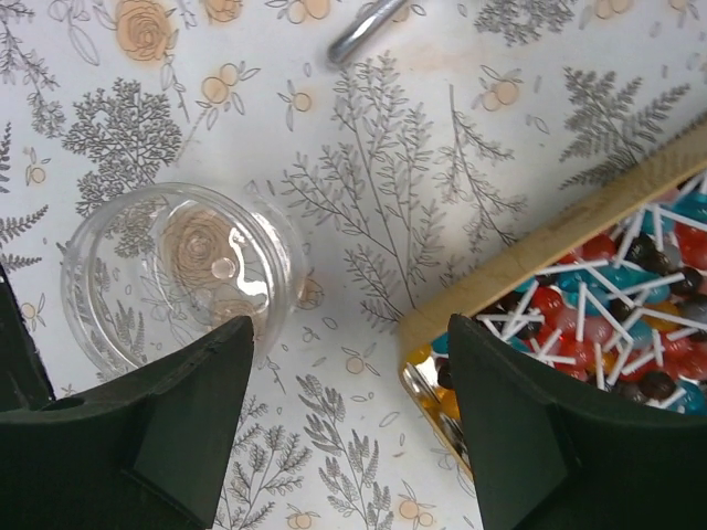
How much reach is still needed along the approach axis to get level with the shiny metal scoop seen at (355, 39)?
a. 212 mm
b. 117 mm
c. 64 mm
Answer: b. 117 mm
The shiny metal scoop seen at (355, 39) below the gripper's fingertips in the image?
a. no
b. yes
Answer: a. no
